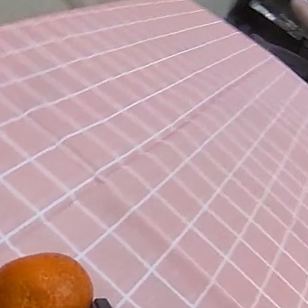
The camera is separated from the spot at x=169, y=270 by 34.1 cm.
Seen from the camera, of the spot at x=240, y=235 and the spot at x=147, y=116 the further one is the spot at x=147, y=116.
Of the pair the spot at x=162, y=160 and the spot at x=306, y=133, the one farther out is the spot at x=306, y=133.
Measured from the camera, the spot at x=222, y=174 is 48.0 cm away.
From the viewpoint of this photo, the spot at x=243, y=141 is 56.5 cm away.
The distance separating the spot at x=169, y=270 and the spot at x=222, y=174 is roughly 16.8 cm.
